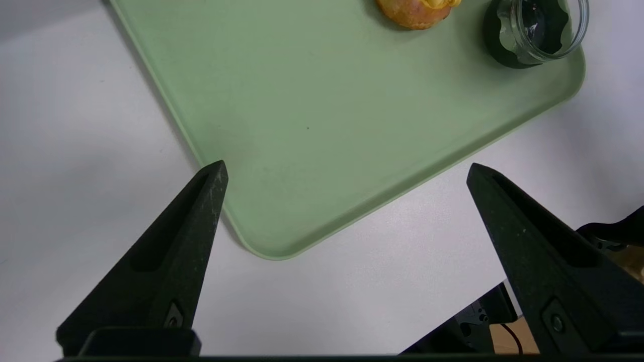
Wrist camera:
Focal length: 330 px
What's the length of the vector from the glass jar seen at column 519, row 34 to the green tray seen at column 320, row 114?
0.175 meters
